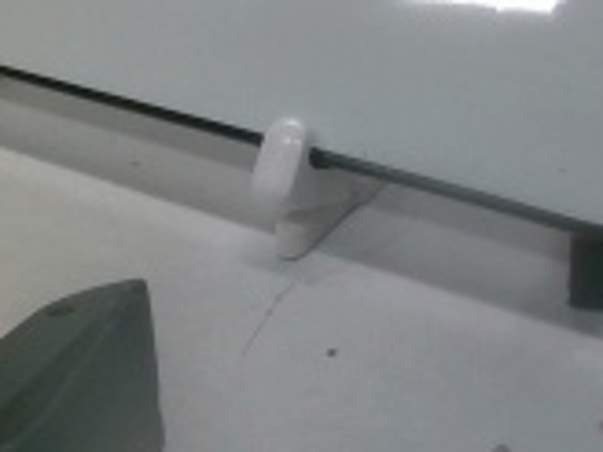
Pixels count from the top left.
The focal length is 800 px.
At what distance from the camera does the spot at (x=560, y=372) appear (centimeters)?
Its depth is about 16.9 cm.
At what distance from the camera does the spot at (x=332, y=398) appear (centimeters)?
Its depth is about 17.5 cm.
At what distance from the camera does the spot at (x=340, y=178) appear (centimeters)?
Its depth is about 20.9 cm.
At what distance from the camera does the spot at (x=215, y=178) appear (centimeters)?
Its depth is about 24.6 cm.
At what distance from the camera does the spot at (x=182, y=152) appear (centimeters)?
Its depth is about 26.0 cm.
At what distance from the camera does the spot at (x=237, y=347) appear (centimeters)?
Its depth is about 19.1 cm.
